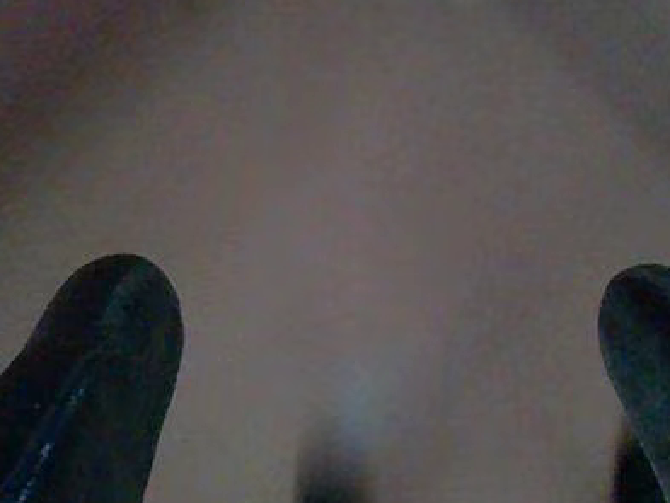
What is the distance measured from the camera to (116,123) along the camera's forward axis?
34.00 inches

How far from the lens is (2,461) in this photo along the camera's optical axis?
6.2 cm

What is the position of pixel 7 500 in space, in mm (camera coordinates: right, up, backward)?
(-28, -21, -59)

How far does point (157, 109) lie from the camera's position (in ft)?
2.831

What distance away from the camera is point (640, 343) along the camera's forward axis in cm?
9.1

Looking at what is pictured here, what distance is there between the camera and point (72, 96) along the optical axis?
82.4cm

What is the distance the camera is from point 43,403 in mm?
67

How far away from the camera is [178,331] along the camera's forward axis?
101 mm

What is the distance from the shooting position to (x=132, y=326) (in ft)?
0.275

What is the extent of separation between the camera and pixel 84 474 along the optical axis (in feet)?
0.224
